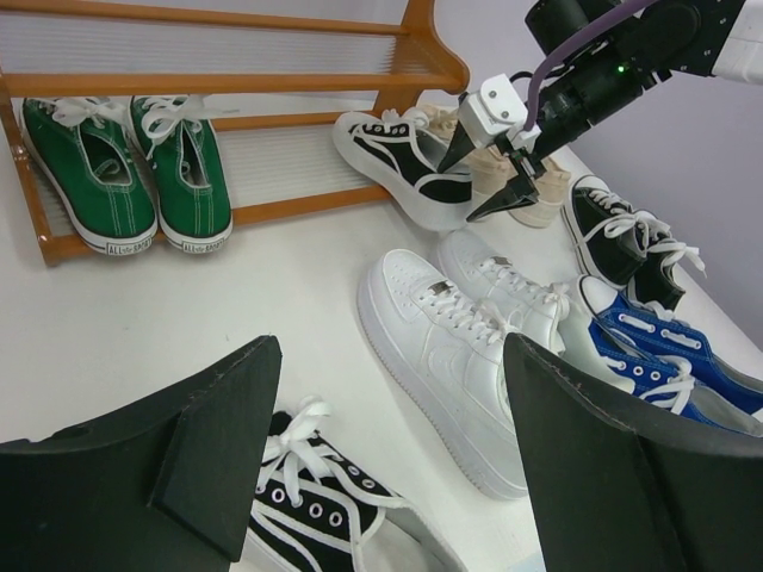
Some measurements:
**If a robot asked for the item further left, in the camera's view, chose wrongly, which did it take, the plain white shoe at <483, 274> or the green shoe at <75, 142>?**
the plain white shoe

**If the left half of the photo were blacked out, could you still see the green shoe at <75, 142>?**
no

